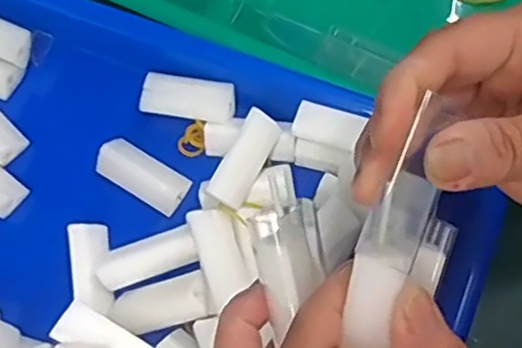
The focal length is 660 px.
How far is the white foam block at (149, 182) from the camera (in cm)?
32.5
